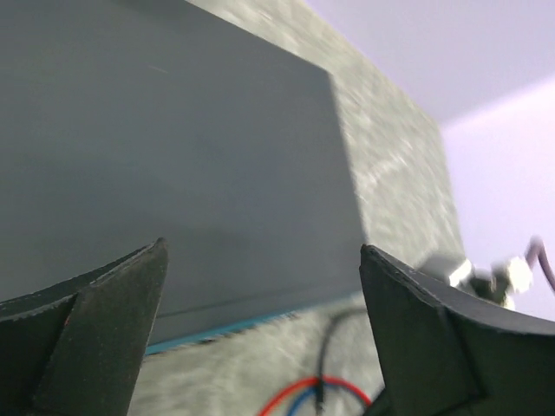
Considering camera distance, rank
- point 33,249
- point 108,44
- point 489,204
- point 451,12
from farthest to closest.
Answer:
point 489,204 → point 451,12 → point 108,44 → point 33,249

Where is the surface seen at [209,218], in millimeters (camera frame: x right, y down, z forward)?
(-52, 7, 265)

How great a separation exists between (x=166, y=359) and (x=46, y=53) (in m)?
0.225

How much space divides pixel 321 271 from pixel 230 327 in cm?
12.1

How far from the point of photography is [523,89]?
0.767 meters

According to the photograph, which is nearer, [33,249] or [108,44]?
[33,249]

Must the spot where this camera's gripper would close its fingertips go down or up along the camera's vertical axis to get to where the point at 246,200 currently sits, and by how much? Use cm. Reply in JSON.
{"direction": "up", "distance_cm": 2.6}

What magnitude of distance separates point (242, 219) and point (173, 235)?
65mm

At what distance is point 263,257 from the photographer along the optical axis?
0.292 metres

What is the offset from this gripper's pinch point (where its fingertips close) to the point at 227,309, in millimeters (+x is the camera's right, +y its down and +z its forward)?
(-31, 57, 105)

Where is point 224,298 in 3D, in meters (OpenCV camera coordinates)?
(-0.039, 0.067, 0.255)

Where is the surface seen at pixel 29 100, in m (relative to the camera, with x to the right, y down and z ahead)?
(-0.146, -0.065, 0.198)

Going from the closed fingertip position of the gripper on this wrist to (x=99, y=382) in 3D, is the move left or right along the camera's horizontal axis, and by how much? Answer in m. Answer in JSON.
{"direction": "left", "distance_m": 0.044}

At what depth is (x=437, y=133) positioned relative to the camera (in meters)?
0.862

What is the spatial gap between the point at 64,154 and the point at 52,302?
0.155 meters

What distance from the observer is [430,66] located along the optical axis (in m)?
0.697

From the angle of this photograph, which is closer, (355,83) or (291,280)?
(291,280)

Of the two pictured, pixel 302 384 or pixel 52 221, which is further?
pixel 302 384

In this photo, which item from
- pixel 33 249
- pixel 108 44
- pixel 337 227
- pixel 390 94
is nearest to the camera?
pixel 33 249

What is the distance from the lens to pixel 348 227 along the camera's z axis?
15.48 inches

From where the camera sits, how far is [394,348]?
0.109m

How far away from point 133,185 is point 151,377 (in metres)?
0.140

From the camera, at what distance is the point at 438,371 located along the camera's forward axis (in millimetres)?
79

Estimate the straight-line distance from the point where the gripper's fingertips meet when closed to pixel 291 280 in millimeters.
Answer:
167

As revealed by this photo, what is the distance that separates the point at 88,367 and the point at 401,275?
0.093 metres

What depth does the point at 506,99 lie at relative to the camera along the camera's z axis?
2.608 ft

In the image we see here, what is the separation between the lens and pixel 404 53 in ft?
2.174
